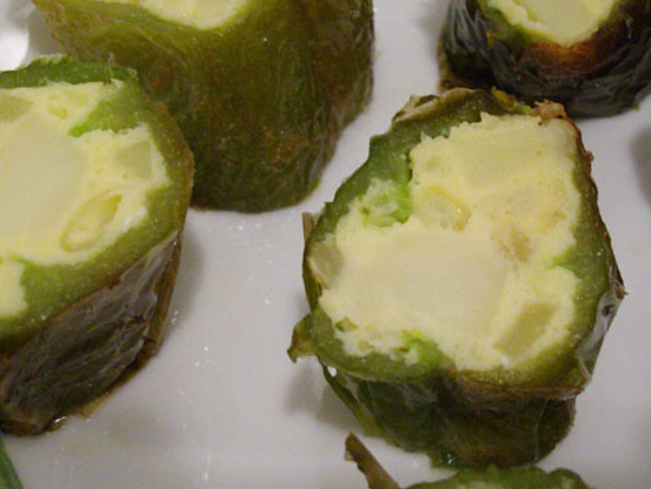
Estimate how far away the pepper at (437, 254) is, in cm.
21.5
